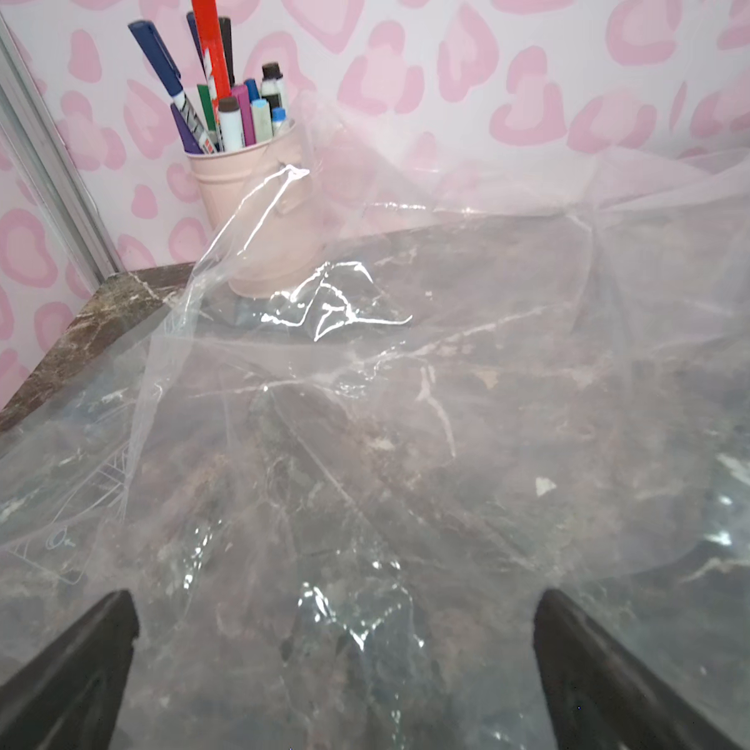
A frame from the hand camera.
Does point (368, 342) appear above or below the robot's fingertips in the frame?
above
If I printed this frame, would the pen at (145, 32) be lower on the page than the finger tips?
no
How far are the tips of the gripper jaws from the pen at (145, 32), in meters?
0.328 m
